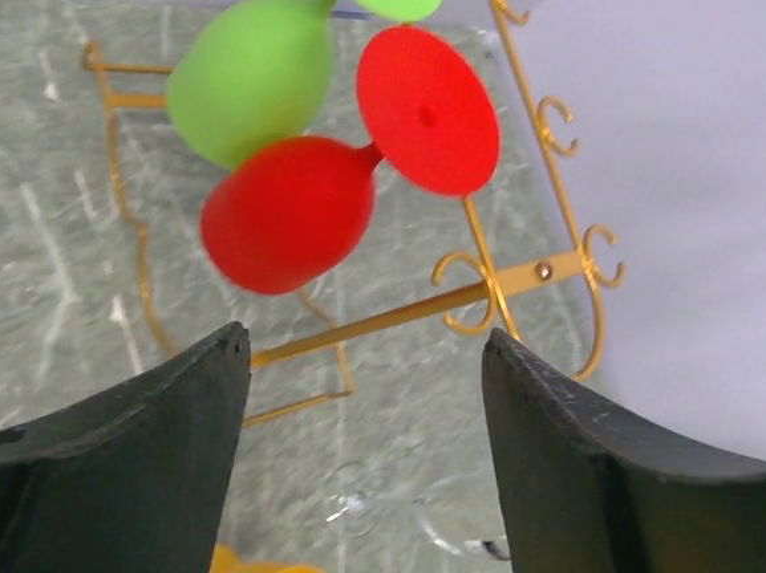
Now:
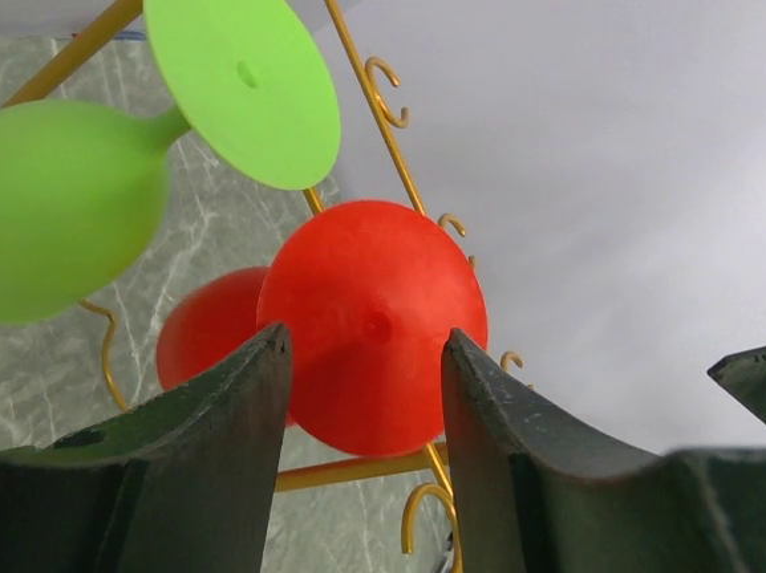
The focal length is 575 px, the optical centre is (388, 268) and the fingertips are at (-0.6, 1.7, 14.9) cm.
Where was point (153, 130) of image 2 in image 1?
[316, 5]
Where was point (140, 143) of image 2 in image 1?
[308, 11]
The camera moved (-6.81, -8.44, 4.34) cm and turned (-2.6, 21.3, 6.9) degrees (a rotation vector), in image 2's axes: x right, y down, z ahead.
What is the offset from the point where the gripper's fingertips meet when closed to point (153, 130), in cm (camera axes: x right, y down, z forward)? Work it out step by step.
Match in image 1: (316, 5)
Lens distortion: small
Corrected for the turn = (316, 5) rotated by (2.6, -21.3, -6.9) degrees = (31, -41)
Shift in y = -41 − 130 = -171 px
Pixels from centre = -41 − 268 = -309 px
Depth = (focal length × move down − pixels from centre × move ahead) / shift = (575 × (-8.44) − (-309) × 4.34) / (-171) = (-4853 − (-1341.06)) / (-171) = -3511.94 / (-171) = 20.5 cm
Right of the camera = (x − centre x) × depth / focal length = (153 − 388) × 20.5 / 575 = -8.4 cm
Down from the camera = (y − centre y) × depth / focal length = (130 − 268) × 20.5 / 575 = -4.9 cm
Offset = (right, down, depth) − fingertips = (-8.4, -4.9, 20.5) − (-0.6, 1.7, 14.9) = (-7.8, -6.6, 5.6) cm
Between the fingers? no
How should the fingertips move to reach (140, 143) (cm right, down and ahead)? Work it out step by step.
Match in image 1: (308, 11)
Lens distortion: small
Corrected for the turn = (308, 11) rotated by (2.6, -21.3, -6.9) degrees = (22, -35)
Shift in y = -35 − 143 = -178 px
Pixels from centre = -35 − 268 = -303 px
Depth = (focal length × move down − pixels from centre × move ahead) / shift = (575 × (-8.44) − (-303) × 4.34) / (-178) = (-4853 − (-1315.02)) / (-178) = -3537.98 / (-178) = 19.9 cm
Right of the camera = (x − centre x) × depth / focal length = (140 − 388) × 19.9 / 575 = -8.6 cm
Down from the camera = (y − centre y) × depth / focal length = (143 − 268) × 19.9 / 575 = -4.3 cm
Offset = (right, down, depth) − fingertips = (-8.6, -4.3, 19.9) − (-0.6, 1.7, 14.9) = (-8.0, -6.0, 5.0) cm
Between the fingers? no
